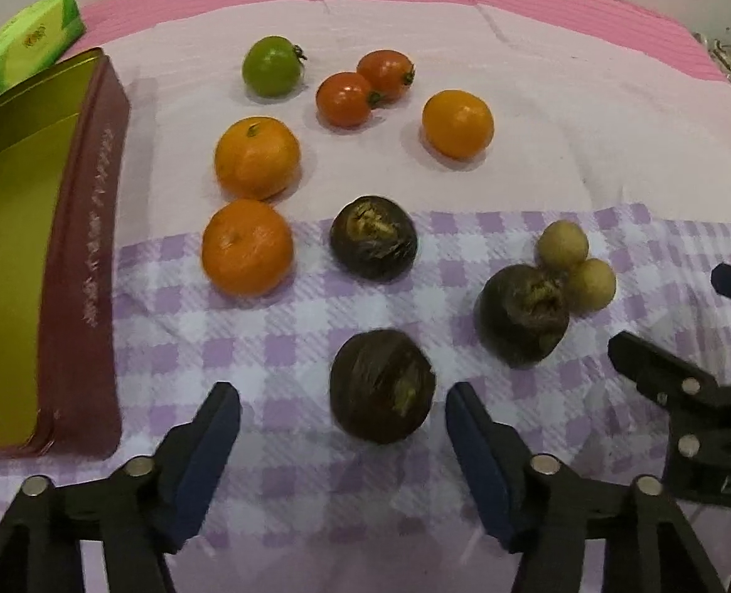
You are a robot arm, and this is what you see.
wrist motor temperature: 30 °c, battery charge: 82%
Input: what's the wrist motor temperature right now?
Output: the wrist motor is at 30 °c.
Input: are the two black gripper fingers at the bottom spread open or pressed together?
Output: spread open
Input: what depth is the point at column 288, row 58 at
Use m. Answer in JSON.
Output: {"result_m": 0.190}
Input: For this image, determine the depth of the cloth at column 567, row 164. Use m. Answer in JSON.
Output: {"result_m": 0.201}
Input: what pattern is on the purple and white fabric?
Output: checked, like gingham
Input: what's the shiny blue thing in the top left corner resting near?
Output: it's green, not blue
